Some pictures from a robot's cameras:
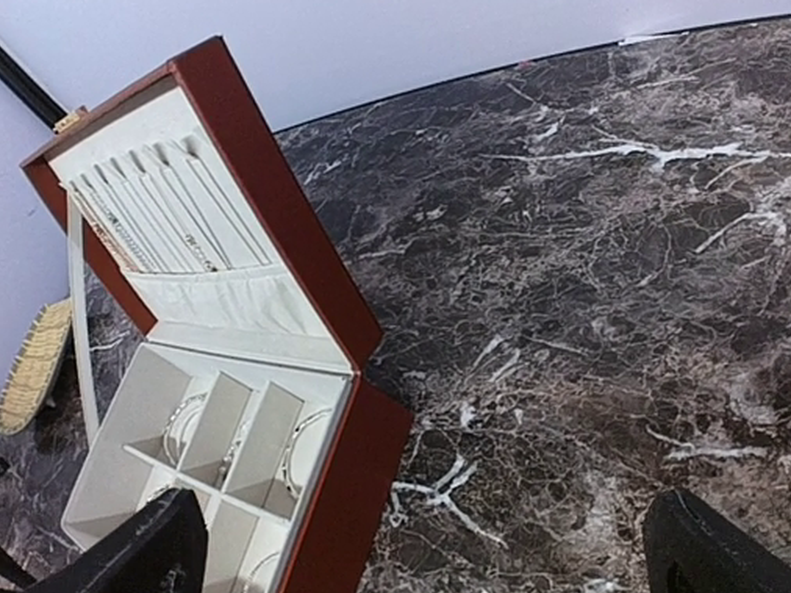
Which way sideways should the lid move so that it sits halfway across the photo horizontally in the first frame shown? Right.
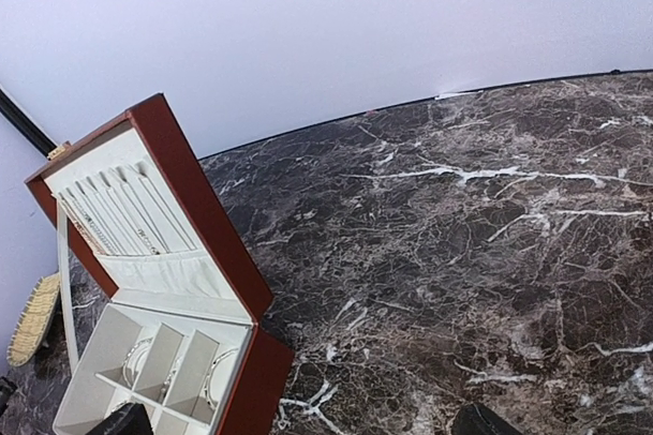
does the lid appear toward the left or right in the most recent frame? Left.
